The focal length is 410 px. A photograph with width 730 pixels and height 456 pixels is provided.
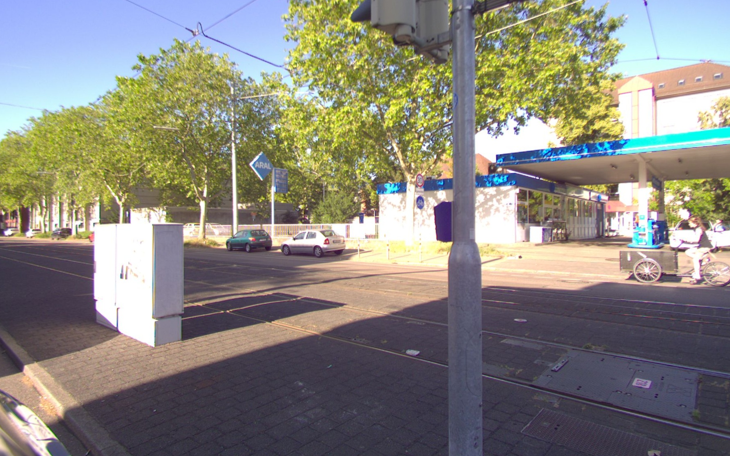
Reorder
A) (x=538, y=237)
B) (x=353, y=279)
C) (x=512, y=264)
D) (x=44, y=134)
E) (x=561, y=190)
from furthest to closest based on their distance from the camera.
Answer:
1. (x=44, y=134)
2. (x=561, y=190)
3. (x=538, y=237)
4. (x=512, y=264)
5. (x=353, y=279)

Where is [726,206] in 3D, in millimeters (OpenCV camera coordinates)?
(38193, -2248, 44202)

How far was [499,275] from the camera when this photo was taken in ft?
41.4

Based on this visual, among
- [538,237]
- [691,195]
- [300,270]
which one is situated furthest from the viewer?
[691,195]

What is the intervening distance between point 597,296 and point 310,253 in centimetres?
1561

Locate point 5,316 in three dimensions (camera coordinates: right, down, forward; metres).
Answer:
(-5.69, 1.37, 6.37)

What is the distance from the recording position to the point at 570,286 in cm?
967

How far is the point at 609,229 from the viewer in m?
41.6

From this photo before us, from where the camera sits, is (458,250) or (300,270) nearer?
(300,270)

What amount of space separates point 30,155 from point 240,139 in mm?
41604

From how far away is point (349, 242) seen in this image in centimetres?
2544

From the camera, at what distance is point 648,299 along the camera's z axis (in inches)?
294

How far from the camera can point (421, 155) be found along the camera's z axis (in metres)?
19.8

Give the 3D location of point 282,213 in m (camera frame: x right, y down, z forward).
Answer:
(-11.53, -1.98, 56.92)

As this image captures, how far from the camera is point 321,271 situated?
12.7 meters

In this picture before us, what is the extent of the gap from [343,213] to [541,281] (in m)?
22.2

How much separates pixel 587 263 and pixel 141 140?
27.2 meters

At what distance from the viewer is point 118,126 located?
2609cm

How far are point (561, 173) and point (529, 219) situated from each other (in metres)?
4.97

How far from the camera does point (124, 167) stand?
37.7 m

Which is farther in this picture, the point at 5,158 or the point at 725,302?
the point at 5,158

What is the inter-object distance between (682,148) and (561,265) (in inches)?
344

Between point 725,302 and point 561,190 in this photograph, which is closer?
point 725,302
